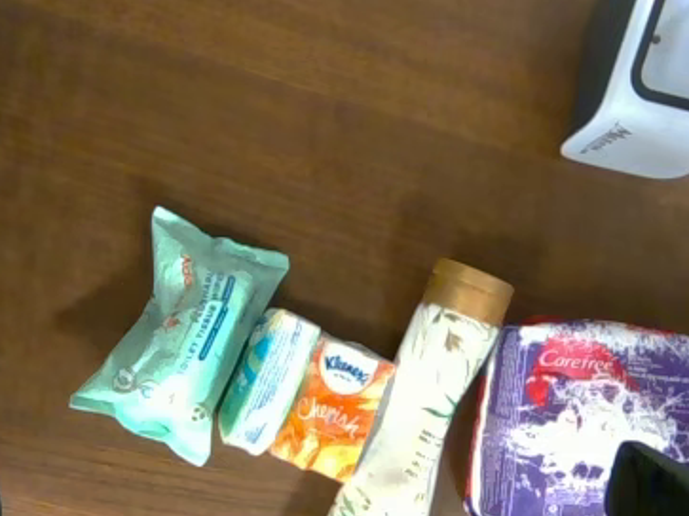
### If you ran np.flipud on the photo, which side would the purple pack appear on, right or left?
right

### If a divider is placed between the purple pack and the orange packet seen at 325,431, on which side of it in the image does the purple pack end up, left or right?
right

